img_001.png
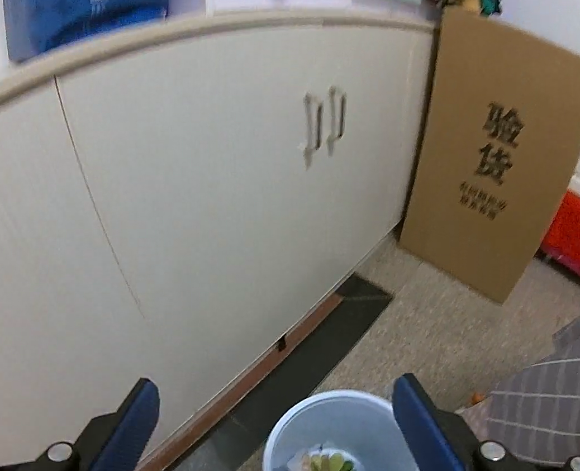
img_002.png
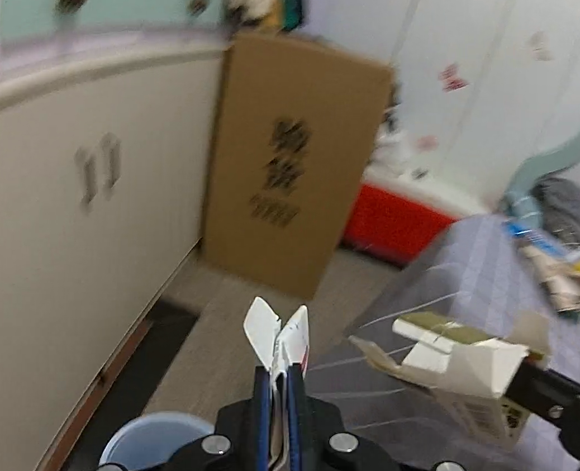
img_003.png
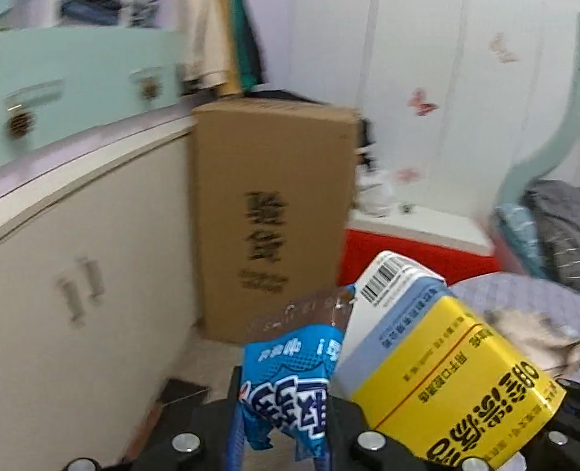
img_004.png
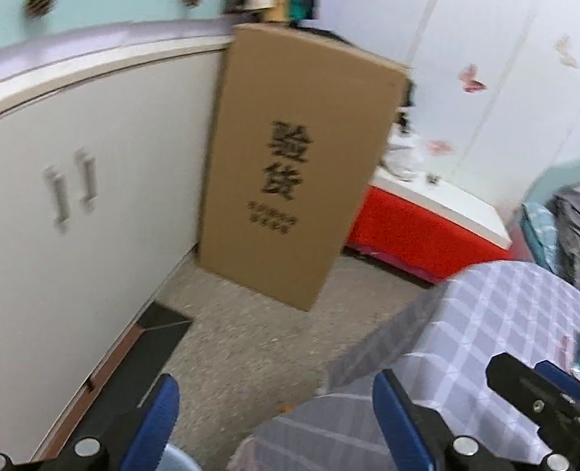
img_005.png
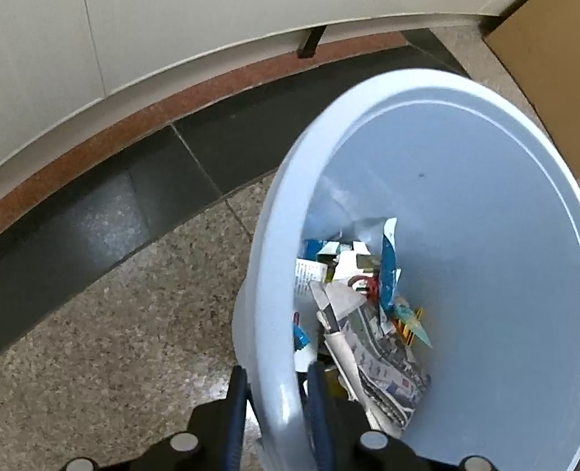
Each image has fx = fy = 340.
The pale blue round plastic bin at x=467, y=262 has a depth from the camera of 0.27 m.
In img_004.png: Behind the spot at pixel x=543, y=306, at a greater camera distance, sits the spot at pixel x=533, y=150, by 0.94 m.
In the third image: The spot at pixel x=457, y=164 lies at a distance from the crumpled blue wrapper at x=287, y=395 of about 1.67 m.
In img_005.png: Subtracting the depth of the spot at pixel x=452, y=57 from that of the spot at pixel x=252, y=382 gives -0.50 m.
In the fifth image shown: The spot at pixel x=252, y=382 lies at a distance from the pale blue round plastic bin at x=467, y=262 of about 0.24 m.
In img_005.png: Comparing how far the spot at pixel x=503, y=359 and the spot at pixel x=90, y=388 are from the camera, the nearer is the spot at pixel x=503, y=359.
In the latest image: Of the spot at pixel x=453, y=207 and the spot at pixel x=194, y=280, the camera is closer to the spot at pixel x=453, y=207.
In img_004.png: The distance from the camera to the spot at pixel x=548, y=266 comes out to 1.10 m.
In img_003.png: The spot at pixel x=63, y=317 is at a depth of 0.51 m.
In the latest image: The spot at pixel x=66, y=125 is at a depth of 0.29 m.
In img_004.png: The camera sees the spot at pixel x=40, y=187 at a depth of 0.42 m.
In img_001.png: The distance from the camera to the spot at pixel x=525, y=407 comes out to 0.30 m.
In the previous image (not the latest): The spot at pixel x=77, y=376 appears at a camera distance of 0.66 m.
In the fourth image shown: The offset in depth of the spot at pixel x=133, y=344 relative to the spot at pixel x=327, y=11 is -0.30 m.
